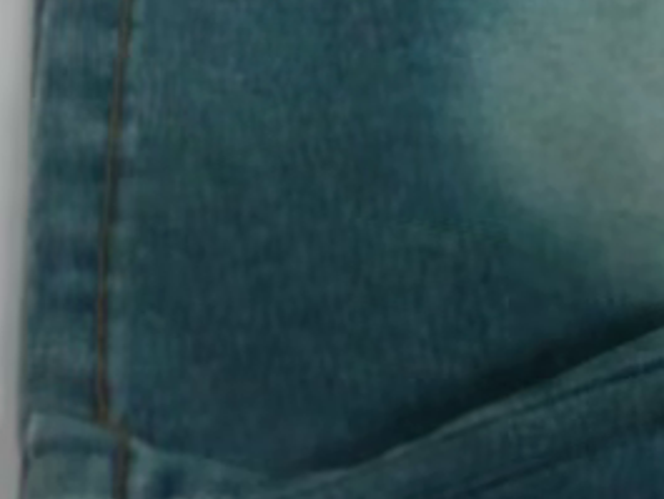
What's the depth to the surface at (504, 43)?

28.0 cm.

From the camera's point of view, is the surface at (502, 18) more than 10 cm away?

Yep.

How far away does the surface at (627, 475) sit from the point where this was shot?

24.8 cm.

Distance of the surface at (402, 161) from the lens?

27.1 cm.

